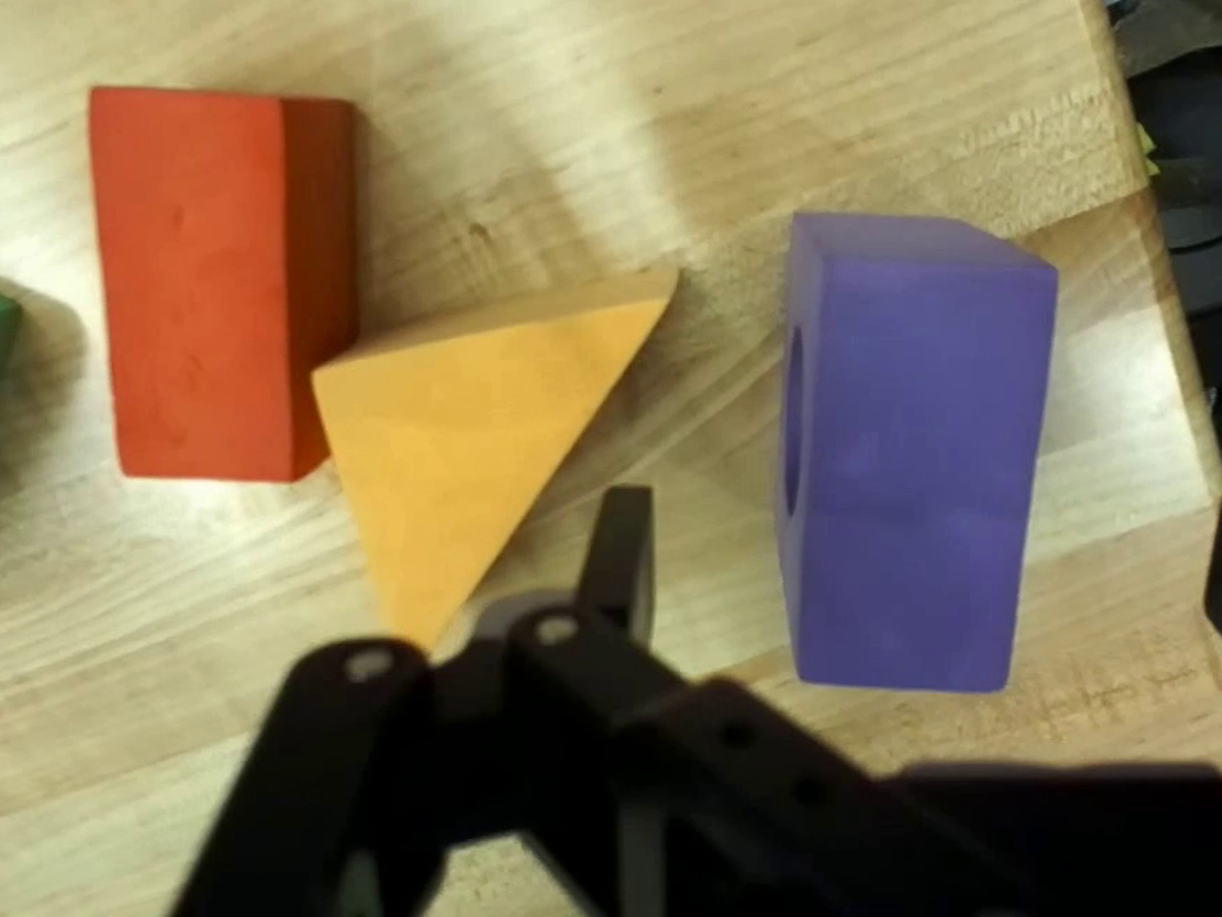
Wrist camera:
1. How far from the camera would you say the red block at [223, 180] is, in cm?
Roughly 19.2 cm from the viewpoint.
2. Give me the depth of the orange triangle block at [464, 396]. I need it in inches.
It's roughly 8.1 in from the lens.
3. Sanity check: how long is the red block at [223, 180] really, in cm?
7.5 cm or so.
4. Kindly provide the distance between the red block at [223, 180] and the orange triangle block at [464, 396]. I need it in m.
The distance is about 0.060 m.
